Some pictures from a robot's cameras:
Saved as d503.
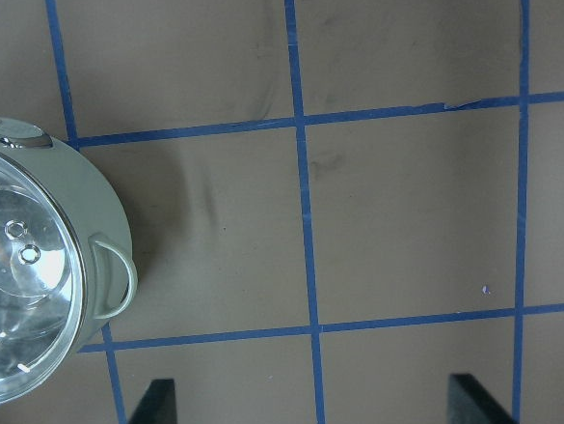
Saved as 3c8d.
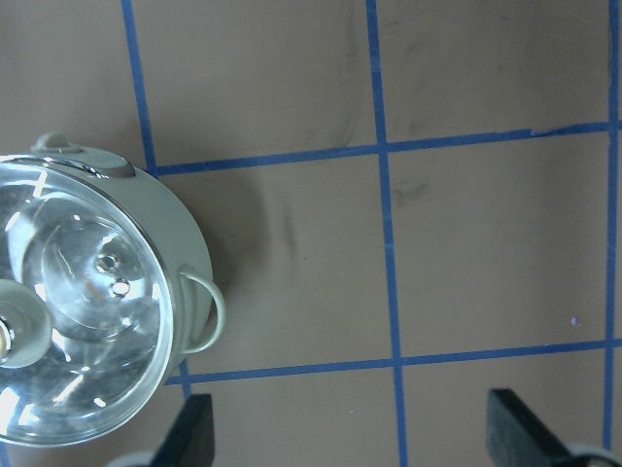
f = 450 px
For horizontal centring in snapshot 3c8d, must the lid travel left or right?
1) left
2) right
2
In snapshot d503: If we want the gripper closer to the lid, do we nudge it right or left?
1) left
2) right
1
